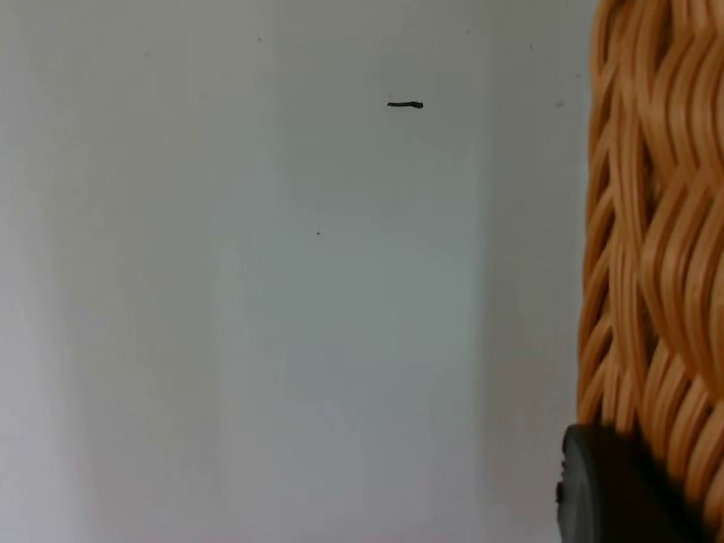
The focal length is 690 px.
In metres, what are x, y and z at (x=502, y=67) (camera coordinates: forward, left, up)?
(0.266, -0.052, 0.083)

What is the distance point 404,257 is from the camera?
10.63 inches

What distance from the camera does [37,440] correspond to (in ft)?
0.764

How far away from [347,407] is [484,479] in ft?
0.267

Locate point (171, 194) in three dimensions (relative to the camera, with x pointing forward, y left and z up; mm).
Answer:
(229, 64, 30)

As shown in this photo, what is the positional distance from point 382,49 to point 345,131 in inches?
1.24

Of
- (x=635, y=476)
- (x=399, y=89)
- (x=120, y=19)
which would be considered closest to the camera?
(x=635, y=476)

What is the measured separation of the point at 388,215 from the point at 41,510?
6.29 inches

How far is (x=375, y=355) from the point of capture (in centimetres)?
27.6

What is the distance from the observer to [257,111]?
0.766ft

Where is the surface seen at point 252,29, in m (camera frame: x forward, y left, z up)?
(0.227, 0.037, 0.082)

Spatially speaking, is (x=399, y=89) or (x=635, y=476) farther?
(x=399, y=89)

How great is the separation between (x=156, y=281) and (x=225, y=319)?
0.092 feet

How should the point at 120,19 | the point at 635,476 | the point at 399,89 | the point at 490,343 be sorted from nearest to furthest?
1. the point at 635,476
2. the point at 120,19
3. the point at 399,89
4. the point at 490,343

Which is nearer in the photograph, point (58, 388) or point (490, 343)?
point (58, 388)

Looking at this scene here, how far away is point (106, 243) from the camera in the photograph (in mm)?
225

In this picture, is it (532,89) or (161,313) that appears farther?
(532,89)

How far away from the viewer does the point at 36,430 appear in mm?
232

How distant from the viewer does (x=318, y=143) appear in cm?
24.5

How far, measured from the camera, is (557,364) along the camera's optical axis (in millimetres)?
315

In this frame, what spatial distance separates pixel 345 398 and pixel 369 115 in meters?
0.110

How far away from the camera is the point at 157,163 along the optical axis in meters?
0.225
